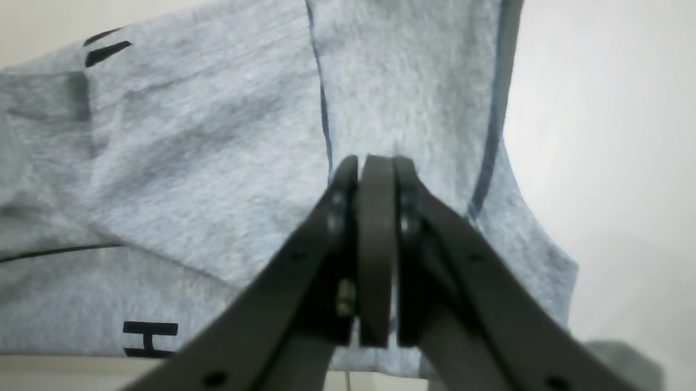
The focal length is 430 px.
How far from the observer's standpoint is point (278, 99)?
0.207 m

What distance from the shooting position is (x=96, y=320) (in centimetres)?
24.6

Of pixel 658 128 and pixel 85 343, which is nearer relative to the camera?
pixel 658 128

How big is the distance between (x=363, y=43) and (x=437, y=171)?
66 mm

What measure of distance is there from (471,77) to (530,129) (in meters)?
0.035

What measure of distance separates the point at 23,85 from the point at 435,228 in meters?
0.242

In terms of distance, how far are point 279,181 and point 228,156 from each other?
0.033 m

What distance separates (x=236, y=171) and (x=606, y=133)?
0.161 m

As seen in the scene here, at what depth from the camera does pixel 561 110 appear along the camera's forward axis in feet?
0.554

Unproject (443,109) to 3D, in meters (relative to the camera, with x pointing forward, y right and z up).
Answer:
(0.174, 0.038, 0.034)

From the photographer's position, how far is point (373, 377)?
188mm

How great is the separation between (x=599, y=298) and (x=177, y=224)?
0.626 ft

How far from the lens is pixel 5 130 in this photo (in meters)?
0.254

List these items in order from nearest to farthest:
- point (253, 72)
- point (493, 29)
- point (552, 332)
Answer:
point (552, 332) → point (493, 29) → point (253, 72)

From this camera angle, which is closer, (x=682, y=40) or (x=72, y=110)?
(x=682, y=40)

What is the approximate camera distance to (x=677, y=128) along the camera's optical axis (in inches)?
6.03

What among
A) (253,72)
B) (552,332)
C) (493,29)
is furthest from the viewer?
(253,72)

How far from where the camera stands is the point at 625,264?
0.156 meters

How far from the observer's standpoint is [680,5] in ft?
0.512

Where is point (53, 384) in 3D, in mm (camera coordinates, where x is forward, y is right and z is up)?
(261, -173, -112)

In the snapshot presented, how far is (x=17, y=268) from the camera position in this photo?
0.260 meters

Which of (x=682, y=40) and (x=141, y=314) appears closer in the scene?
(x=682, y=40)

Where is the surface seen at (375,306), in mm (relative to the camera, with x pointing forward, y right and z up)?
(92, 6, -24)
